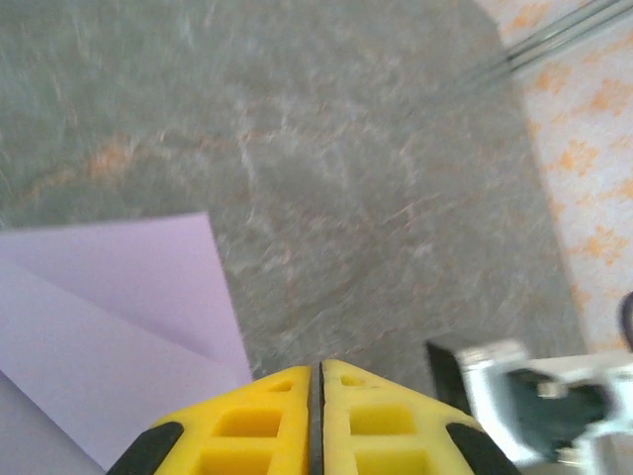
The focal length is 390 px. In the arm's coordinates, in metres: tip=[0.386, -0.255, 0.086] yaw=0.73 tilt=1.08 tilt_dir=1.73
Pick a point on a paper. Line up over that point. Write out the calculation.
Paper: at (110, 298)
Going straight down, the gripper lands at: (184, 386)
Error right in the picture ≈ -0.031 m
Error up in the picture ≈ 0.027 m
Picture right, in the arm's axes = (cos(yaw), sin(yaw)) = (cos(0.73), sin(0.73)) = (0.745, 0.667)
Picture up, in the arm's axes = (-sin(yaw), cos(yaw)) = (-0.667, 0.745)
Move = error right · picture right + error up · picture up = -0.031 · (0.745, 0.667) + 0.027 · (-0.667, 0.745) = (-0.041, -0.001) m
New position = tip + move = (0.386, -0.255) + (-0.041, -0.001) = (0.345, -0.256) m
Length of the move = √((-0.041)² + (-0.001)²) = 0.041 m
Lined up before moving (within 0.02 m)? 0.041 ≥ 0.02, so no
